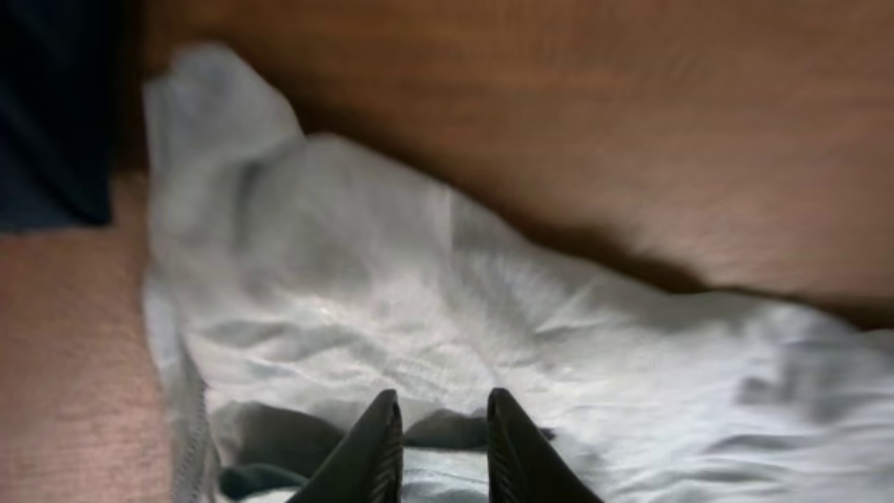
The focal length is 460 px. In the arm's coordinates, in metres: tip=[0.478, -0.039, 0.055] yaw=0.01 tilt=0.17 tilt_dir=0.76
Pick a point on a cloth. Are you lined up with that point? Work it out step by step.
Cloth: pixel (345, 285)
Spot straight below the gripper: (429, 330)
Offset right in the picture ≈ -0.022 m
Offset up in the picture ≈ 0.016 m
Picture right, in the arm's axes = (cos(yaw), sin(yaw)) = (cos(0.01), sin(0.01)) = (1.000, 0.010)
Picture up, in the arm's axes = (-sin(yaw), cos(yaw)) = (-0.010, 1.000)
Move = offset right × picture right + offset up × picture up = -0.022 × (1.000, 0.010) + 0.016 × (-0.010, 1.000) = (-0.022, 0.016) m
Goal = tip + move = (0.478, -0.039) + (-0.022, 0.016) = (0.456, -0.023) m
Length of the move = √((-0.022)² + 0.016²) = 0.027 m
Lined up (within 0.02 m)? 0.027 ≥ 0.02, so no
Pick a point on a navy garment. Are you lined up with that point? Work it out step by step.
Navy garment: pixel (57, 32)
Spot straight below the gripper: (429, 330)
Offset right in the picture ≈ -0.077 m
Offset up in the picture ≈ 0.075 m
Picture right, in the arm's axes = (cos(yaw), sin(yaw)) = (cos(0.01), sin(0.01)) = (1.000, 0.010)
Picture up, in the arm's axes = (-sin(yaw), cos(yaw)) = (-0.010, 1.000)
Move = offset right × picture right + offset up × picture up = -0.077 × (1.000, 0.010) + 0.075 × (-0.010, 1.000) = (-0.078, 0.074) m
Goal = tip + move = (0.478, -0.039) + (-0.078, 0.074) = (0.400, 0.035) m
Length of the move = √((-0.078)² + 0.074²) = 0.108 m
Lined up (within 0.02 m)? 0.108 ≥ 0.02, so no
